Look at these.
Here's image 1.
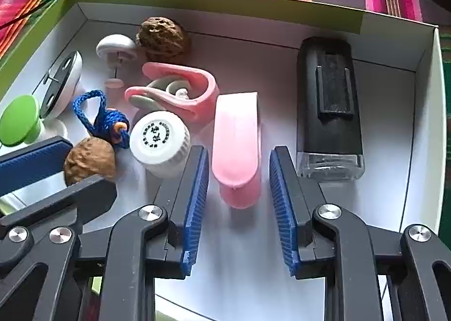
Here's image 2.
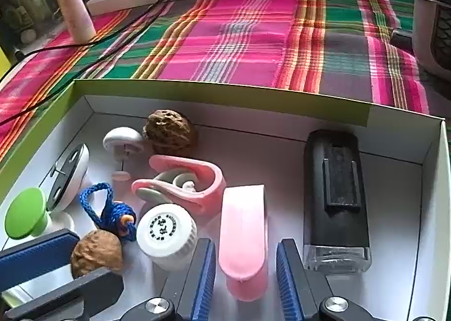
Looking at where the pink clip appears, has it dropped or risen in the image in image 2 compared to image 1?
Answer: dropped
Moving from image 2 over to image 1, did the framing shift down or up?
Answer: down
